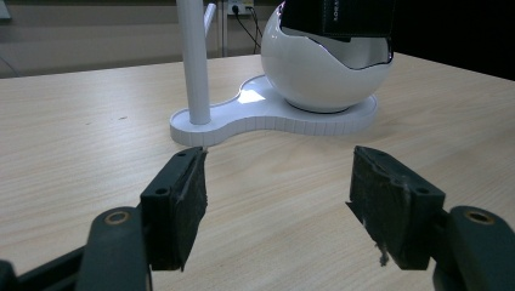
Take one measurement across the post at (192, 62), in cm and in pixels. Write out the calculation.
True size ≈ 1.8 cm
Edges: (183, 63), (205, 61)
Size in pixels = √((205 − 183)² + (63 − 61)²) = 22 px
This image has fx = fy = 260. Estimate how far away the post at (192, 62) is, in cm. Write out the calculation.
Distance from the camera = focal length × true size ÷ size in pixels = 260 × 1.8 ÷ 22 = 21.3 cm
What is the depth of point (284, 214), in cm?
17.2
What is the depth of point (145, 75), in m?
0.40
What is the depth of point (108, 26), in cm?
125.4
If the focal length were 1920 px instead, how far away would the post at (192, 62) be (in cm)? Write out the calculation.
Distance from the camera = focal length × true size ÷ size in pixels = 1920 × 1.8 ÷ 22 = 157.1 cm
